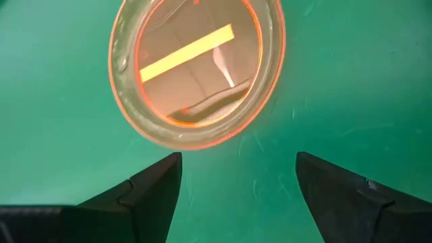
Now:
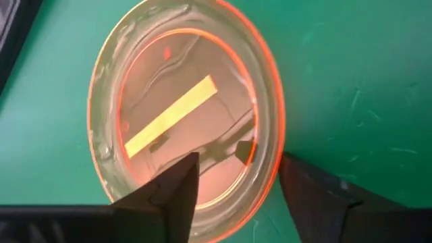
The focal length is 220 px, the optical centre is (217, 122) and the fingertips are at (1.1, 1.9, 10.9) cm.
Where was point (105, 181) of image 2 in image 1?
[119, 91]
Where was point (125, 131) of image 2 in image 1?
[142, 59]
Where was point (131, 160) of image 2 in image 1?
[143, 84]
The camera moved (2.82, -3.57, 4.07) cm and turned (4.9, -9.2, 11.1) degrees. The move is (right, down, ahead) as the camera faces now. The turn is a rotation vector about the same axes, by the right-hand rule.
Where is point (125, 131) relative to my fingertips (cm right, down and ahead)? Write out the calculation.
In image 1: (142, 59)
Lens distortion: small
Corrected for the turn = (142, 59) rotated by (-4.9, 9.2, -11.1) degrees = (172, 92)
Disparity in x = 172 - 125 = 47 px
Pixels from centre = 172 - 217 = -45 px
Depth = (focal length * move right - pixels from centre * move ahead) / disparity = (220 * 2.82 - (-45) * 4.07) / 47 = (620.4 - (-183.15)) / 47 = 803.55 / 47 = 17.1 cm
Right of the camera = (x - centre x) * depth / focal length = (125 - 217) * 17.1 / 220 = -7.2 cm
Down from the camera = (y - centre y) * depth / focal length = (131 - 122) * 17.1 / 220 = 0.7 cm
Offset = (right, down, depth) - fingertips = (-7.2, 0.7, 17.1) - (1.1, 1.9, 10.9) = (-8.3, -1.2, 6.2) cm
Would closing now pinch that exact spot? no
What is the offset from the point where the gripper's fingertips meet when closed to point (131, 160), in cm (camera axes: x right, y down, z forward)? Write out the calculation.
In image 1: (143, 84)
Lens distortion: small
Corrected for the turn = (143, 84) rotated by (-4.9, 9.2, -11.1) degrees = (177, 115)
Disparity in x = 177 - 131 = 46 px
Pixels from centre = 177 - 217 = -40 px
Depth = (focal length * move right - pixels from centre * move ahead) / disparity = (220 * 2.82 - (-40) * 4.07) / 46 = (620.4 - (-162.8)) / 46 = 783.2 / 46 = 17.0 cm
Right of the camera = (x - centre x) * depth / focal length = (131 - 217) * 17.0 / 220 = -6.6 cm
Down from the camera = (y - centre y) * depth / focal length = (160 - 122) * 17.0 / 220 = 2.9 cm
Offset = (right, down, depth) - fingertips = (-6.6, 2.9, 17.0) - (1.1, 1.9, 10.9) = (-7.7, 1.0, 6.1) cm
Would closing now pinch that exact spot? no
